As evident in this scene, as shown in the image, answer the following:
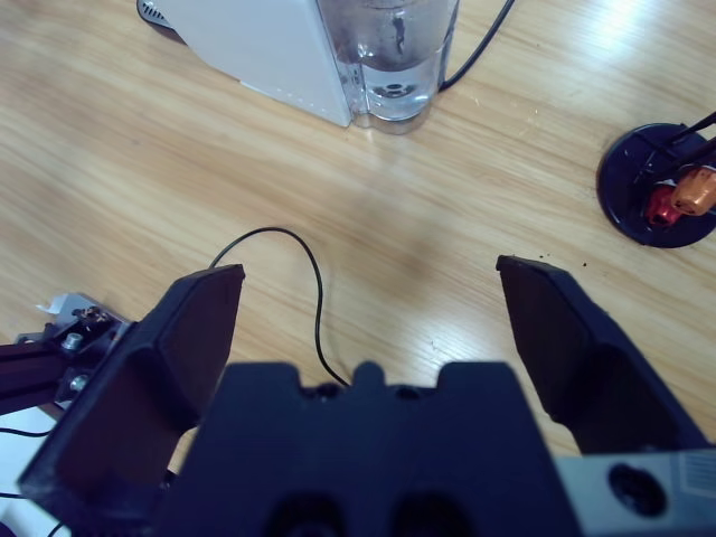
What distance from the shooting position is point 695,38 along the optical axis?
29.1cm

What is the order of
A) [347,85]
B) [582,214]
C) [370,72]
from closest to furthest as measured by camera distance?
[370,72] → [347,85] → [582,214]

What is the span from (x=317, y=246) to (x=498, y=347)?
0.628 feet

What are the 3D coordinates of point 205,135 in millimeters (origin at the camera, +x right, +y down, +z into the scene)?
(-167, -153, 341)

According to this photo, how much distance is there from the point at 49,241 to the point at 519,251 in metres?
0.49

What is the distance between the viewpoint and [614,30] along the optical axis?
30.1 centimetres

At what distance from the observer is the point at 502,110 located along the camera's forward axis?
30.9cm

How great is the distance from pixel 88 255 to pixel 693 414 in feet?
1.95

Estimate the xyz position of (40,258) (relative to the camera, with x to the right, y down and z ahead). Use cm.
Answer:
(-35.8, -2.8, 35.6)

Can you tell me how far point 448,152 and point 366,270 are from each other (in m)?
0.14

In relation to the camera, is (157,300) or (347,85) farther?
(157,300)

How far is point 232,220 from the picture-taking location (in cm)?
33.2

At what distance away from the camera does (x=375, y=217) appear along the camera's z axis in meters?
0.32

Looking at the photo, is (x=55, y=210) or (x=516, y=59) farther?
(x=55, y=210)

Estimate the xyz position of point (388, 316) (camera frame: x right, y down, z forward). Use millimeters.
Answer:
(20, 30, 309)

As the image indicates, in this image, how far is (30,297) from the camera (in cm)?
35.5

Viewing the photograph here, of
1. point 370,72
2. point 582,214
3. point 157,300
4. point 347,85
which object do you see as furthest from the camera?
point 157,300

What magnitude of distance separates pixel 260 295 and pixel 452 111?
0.26m

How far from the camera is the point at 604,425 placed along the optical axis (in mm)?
76

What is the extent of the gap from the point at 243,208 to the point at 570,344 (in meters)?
0.32

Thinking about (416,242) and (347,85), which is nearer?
(347,85)

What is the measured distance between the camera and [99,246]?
0.35m

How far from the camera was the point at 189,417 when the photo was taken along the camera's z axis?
8.7 centimetres
